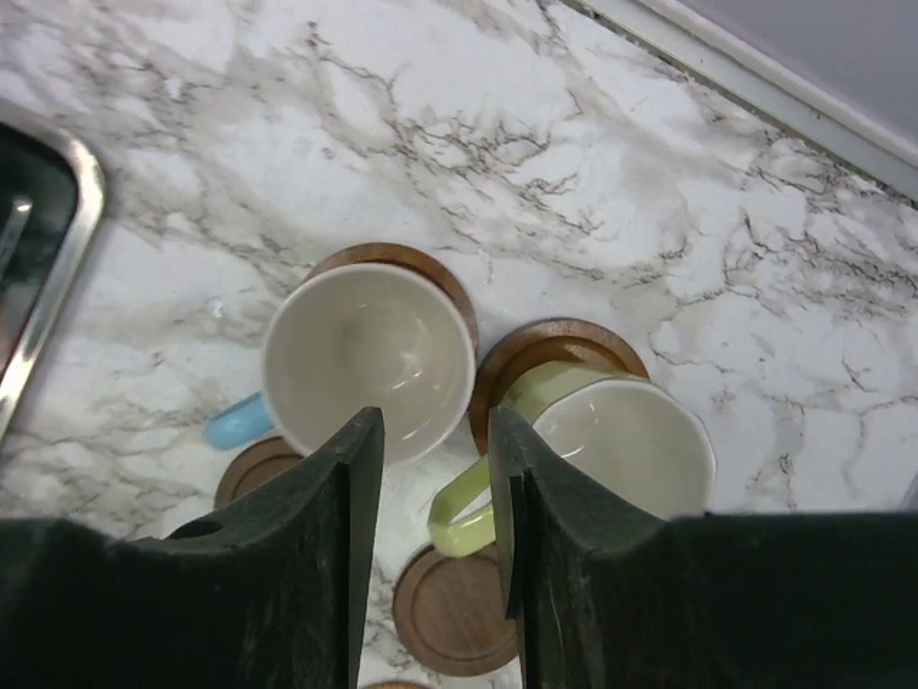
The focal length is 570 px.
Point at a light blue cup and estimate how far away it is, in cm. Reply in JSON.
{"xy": [367, 333], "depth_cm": 32.1}
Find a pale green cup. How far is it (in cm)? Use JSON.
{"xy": [613, 424], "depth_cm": 26.1}
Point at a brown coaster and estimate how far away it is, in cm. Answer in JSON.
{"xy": [571, 340], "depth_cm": 32.6}
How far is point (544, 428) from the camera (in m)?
0.217
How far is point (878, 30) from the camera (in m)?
0.289
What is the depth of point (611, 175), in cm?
33.1
